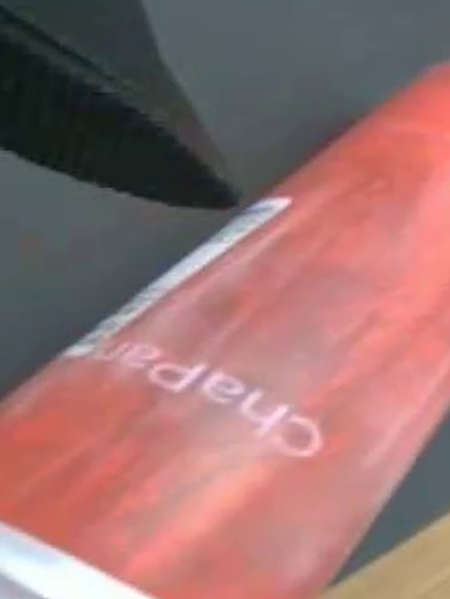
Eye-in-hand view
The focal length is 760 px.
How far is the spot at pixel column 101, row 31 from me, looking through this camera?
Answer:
98 millimetres.
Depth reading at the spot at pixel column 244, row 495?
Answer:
157 millimetres.
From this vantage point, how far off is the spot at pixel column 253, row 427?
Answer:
164 millimetres.
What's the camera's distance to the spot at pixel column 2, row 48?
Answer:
89 millimetres.
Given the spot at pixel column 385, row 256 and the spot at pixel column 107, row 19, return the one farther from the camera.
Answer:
The spot at pixel column 385, row 256.
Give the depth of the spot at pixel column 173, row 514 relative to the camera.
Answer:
151 millimetres.
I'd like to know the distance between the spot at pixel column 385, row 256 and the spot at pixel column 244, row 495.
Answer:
69 millimetres.
